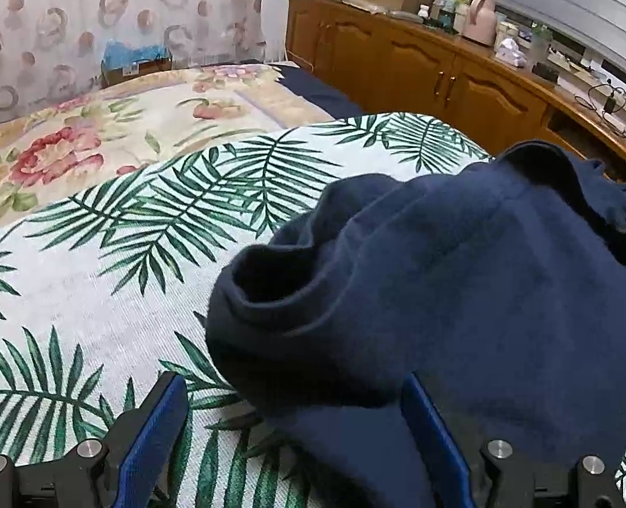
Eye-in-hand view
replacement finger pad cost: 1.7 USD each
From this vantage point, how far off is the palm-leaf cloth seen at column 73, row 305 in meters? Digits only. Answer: 0.129
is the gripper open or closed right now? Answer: The gripper is open.
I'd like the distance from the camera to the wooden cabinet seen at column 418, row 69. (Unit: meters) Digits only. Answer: 1.174
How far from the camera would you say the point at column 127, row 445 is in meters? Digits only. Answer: 0.067
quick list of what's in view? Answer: There's a navy garment, a white cloth with green leaves, floral bedding, wooden cabinets with items on top, a patterned curtain, a box with something blue on it, and the gripper's two jaws.
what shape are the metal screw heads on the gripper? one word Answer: Round
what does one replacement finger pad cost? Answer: One replacement finger pad costs 1.7 USD.
